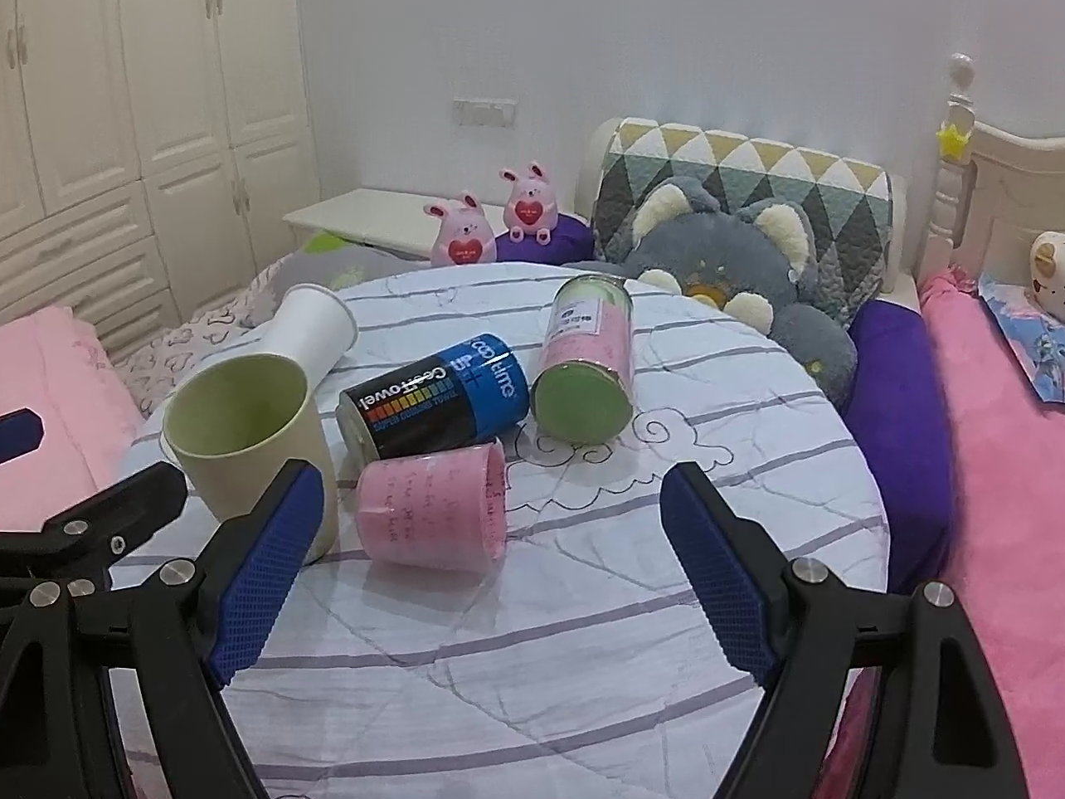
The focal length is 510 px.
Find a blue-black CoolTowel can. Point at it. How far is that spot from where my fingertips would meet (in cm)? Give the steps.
Where the fingertips would meet: pixel (494, 475), depth ≈ 12.9 cm
Blue-black CoolTowel can: pixel (458, 397), depth ≈ 29.8 cm
Forward = object depth - fingertip depth = 29.8 - 12.9 = 16.9 cm
Right of the fingertips ≈ -2.0 cm
Down from the fingertips ≈ 0.0 cm
Total distance = sqrt(forward^2 + right^2 + down^2) = sqrt(16.9^2 + (-2.0)^2 + 0.0^2) = 17.0 cm
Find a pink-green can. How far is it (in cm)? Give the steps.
Pixel: (582, 386)
Edge pixels: (540, 359), (631, 358)
Span in the image = sqrt((631 - 540)^2 + (359 - 358)^2) = 91 px
Physical span ≈ 5.8 cm
Depth = focal length * physical span / span in the image = 510 * 5.8 / 91 = 32.5 cm
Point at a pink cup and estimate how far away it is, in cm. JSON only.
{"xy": [425, 509], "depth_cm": 22.6}
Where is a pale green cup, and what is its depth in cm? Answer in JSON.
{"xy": [246, 416], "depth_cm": 25.8}
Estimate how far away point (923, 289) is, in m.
0.797
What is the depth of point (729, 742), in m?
0.145
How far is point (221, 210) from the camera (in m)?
1.762
